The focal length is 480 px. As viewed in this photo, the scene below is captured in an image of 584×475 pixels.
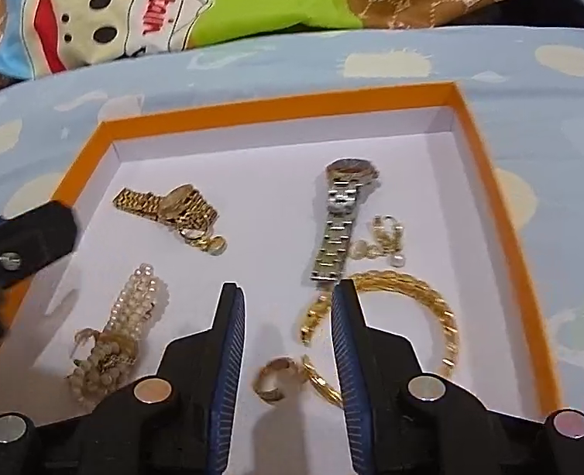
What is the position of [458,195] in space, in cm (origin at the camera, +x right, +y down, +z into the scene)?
(7.9, -1.8, 21.6)

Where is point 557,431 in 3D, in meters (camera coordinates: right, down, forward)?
(0.044, 0.034, 0.067)

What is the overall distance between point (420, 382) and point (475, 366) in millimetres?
88

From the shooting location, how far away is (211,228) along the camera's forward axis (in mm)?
231

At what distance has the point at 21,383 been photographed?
181 mm

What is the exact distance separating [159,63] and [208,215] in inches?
8.31

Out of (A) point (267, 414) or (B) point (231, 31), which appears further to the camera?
(B) point (231, 31)

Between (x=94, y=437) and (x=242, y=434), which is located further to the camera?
(x=242, y=434)

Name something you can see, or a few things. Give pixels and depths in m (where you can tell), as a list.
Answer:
- silver watch (341, 222): 0.211 m
- gold watch (173, 204): 0.236 m
- orange-rimmed white box (503, 228): 0.168 m
- gold bangle (428, 319)
- pearl bracelet (122, 335)
- gold ring (277, 379)

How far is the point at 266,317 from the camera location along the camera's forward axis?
190mm

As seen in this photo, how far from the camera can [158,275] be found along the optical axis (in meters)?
0.216

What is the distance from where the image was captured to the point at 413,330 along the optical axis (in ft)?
0.568

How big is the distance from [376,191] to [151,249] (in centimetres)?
11.3

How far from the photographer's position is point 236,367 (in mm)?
101

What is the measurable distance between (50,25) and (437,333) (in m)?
0.460

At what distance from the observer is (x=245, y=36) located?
1.279ft

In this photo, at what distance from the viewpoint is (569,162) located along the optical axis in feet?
0.716

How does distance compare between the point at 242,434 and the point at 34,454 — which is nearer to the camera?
the point at 34,454
